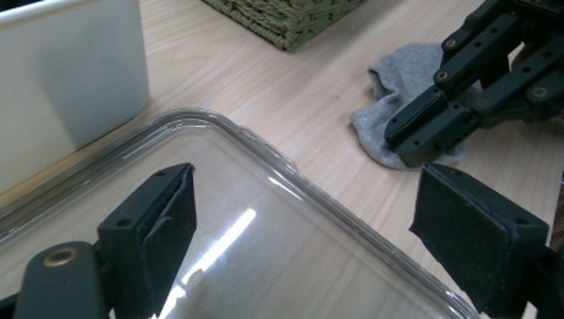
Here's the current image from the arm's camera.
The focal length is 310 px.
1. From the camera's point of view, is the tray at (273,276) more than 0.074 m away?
Yes
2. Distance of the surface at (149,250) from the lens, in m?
I'd estimate 0.067 m.
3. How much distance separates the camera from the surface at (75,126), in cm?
That's 14.3 cm.
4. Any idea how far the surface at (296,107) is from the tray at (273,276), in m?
It's about 0.109 m.
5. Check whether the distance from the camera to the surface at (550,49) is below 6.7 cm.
No
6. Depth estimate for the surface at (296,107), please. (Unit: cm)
It's about 20.5 cm away.
